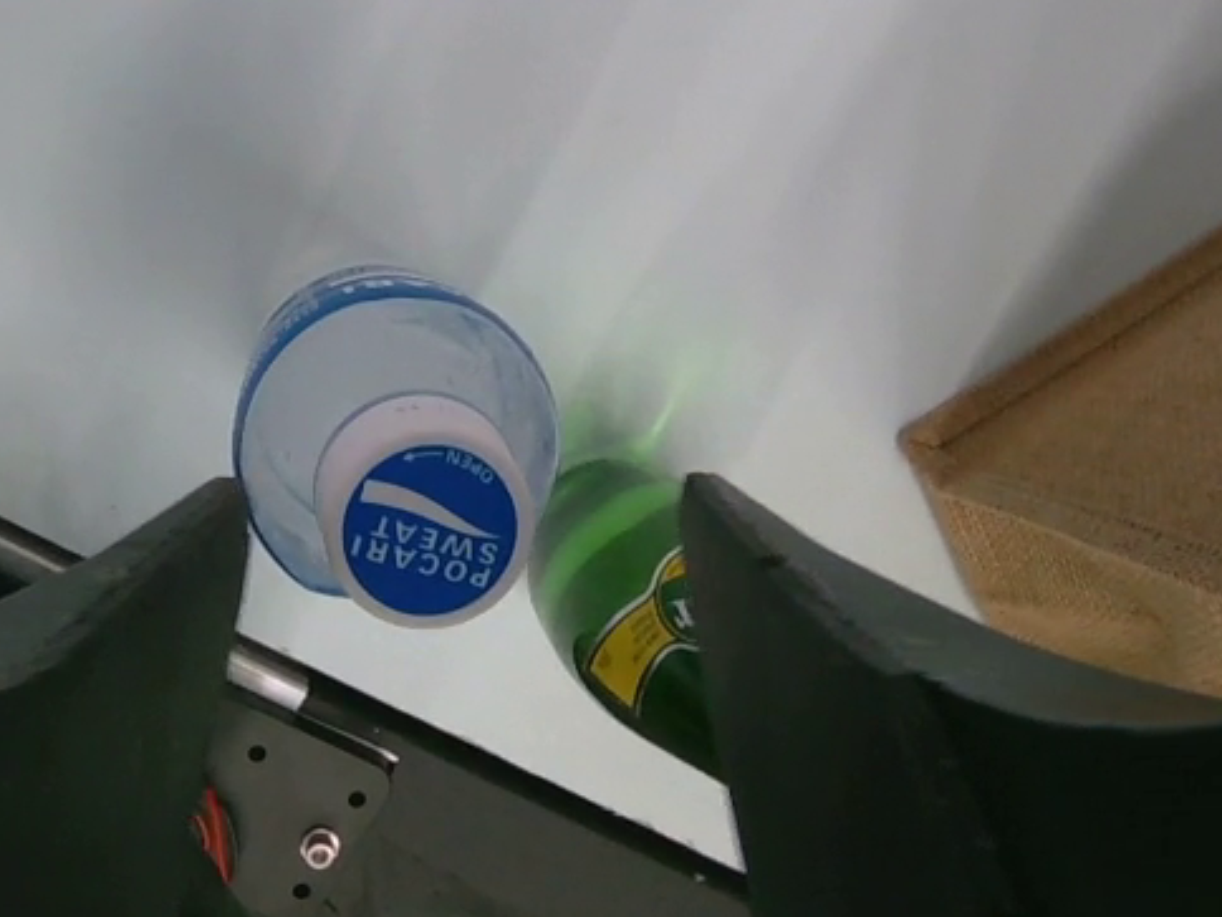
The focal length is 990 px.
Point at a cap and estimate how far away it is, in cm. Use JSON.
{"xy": [422, 498], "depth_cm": 13.6}
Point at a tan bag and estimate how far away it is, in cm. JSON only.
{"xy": [1097, 478], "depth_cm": 30.6}
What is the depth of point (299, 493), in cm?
16.1
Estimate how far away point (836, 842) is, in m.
0.08
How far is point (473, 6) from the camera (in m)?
0.32
